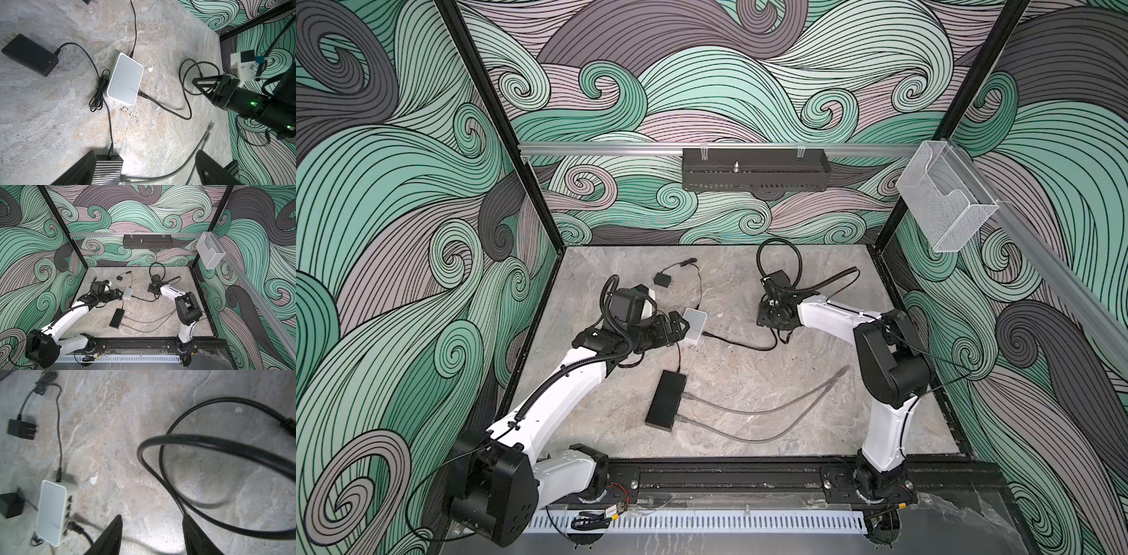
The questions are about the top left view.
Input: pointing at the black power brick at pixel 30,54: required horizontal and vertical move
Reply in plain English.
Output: That's 17.0 centimetres to the left and 6.9 centimetres up.
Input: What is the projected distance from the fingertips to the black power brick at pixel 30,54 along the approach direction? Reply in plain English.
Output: 10.5 centimetres from the fingertips.
